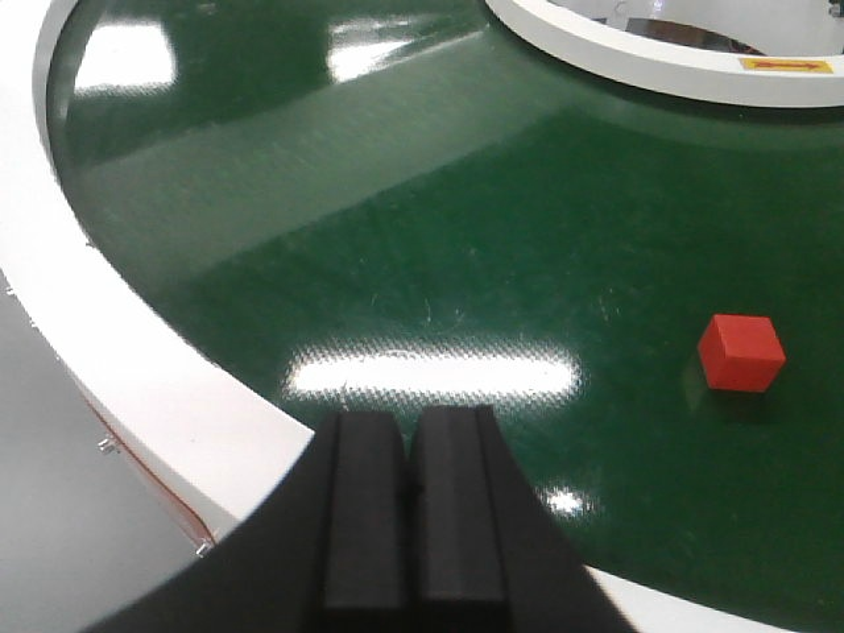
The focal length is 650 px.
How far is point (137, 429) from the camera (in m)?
0.36
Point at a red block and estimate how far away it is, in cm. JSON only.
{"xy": [743, 356], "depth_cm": 39.8}
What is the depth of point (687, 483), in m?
0.38
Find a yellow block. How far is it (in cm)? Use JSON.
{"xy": [766, 65], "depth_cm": 62.0}
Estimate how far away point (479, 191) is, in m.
0.56
